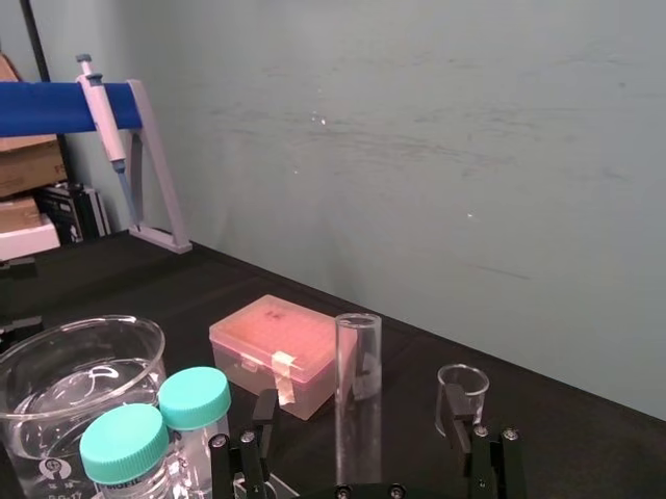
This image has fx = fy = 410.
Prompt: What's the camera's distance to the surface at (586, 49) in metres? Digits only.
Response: 0.531

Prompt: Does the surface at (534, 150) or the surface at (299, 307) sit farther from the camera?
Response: surface at (534, 150)

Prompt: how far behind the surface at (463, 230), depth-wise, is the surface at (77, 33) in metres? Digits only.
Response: 0.622

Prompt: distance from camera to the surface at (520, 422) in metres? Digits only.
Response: 0.349

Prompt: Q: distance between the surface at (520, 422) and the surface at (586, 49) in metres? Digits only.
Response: 0.483

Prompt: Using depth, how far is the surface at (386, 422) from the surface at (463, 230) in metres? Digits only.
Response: 0.449

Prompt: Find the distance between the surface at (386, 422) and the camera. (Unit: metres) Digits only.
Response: 0.354

